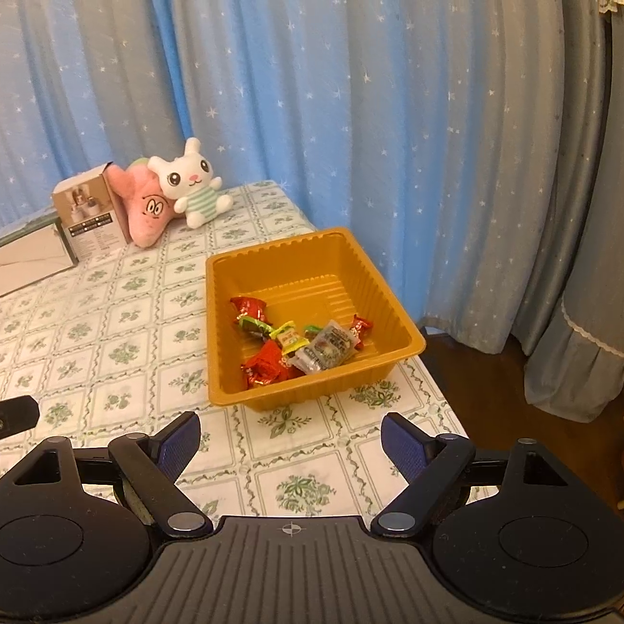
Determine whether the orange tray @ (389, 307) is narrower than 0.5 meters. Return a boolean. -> True
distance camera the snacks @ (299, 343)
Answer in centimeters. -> 39.2 centimeters or so.
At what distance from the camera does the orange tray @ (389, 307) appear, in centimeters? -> About 38.8 centimeters.
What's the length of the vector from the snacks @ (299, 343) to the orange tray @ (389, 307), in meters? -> They're about 0.107 meters apart.
